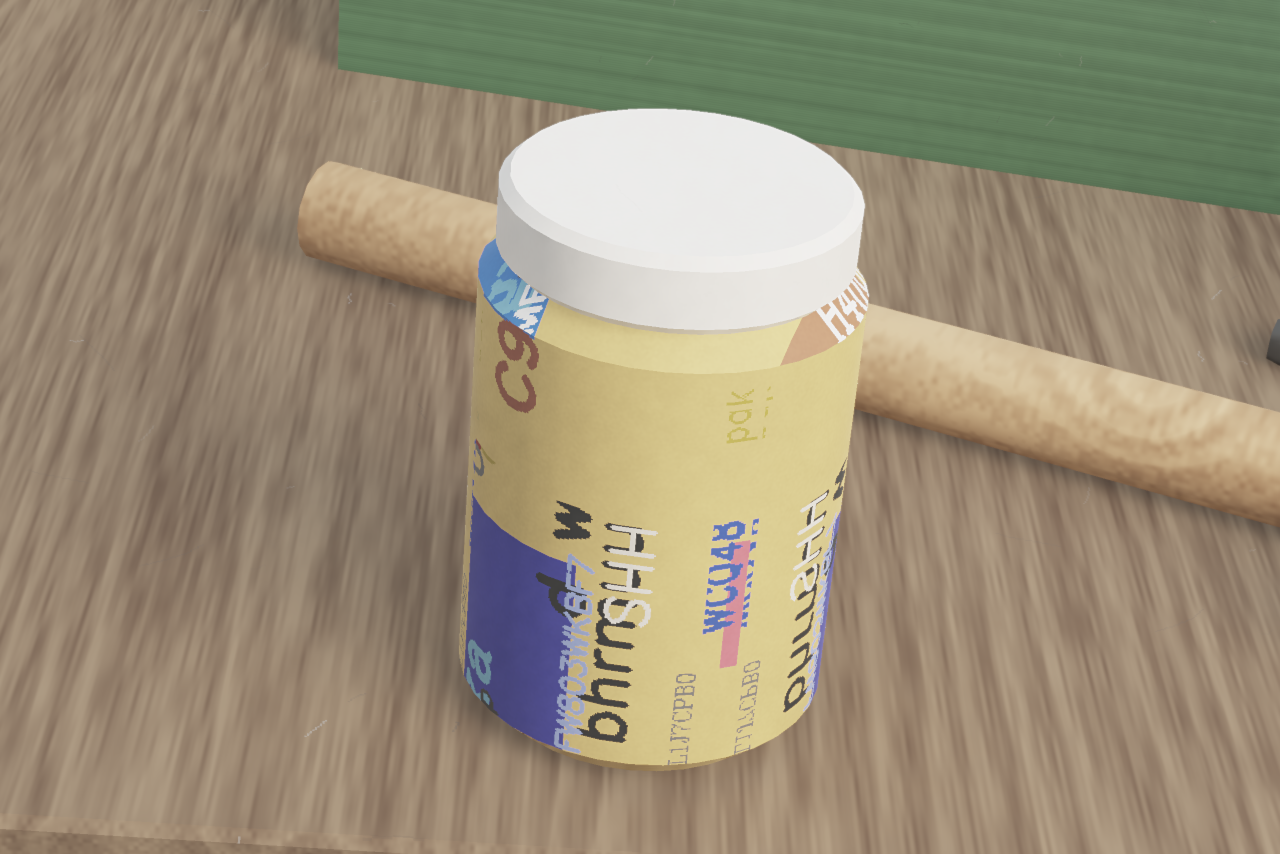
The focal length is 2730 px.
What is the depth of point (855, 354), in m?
0.490
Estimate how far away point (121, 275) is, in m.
0.674
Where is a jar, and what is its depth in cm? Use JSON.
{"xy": [659, 434], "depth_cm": 47.2}
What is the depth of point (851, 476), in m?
0.617
